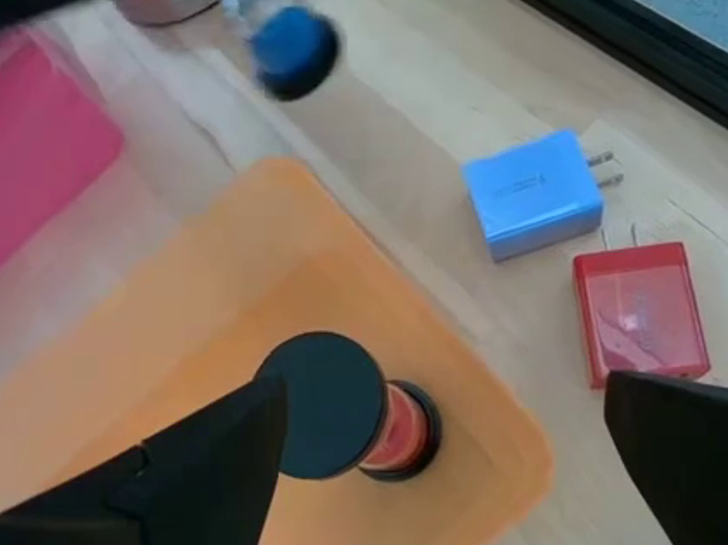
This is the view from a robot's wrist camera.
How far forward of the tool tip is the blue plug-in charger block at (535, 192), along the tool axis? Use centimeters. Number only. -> 16.6
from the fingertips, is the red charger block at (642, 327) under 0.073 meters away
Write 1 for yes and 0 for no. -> 0
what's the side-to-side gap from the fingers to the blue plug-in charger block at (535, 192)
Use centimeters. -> right: 5.2
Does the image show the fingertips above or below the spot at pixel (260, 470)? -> above
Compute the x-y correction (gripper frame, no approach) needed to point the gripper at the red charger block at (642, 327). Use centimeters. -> right: 8.9 / down: 3.4
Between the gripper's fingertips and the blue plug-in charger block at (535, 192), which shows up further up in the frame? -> the blue plug-in charger block at (535, 192)
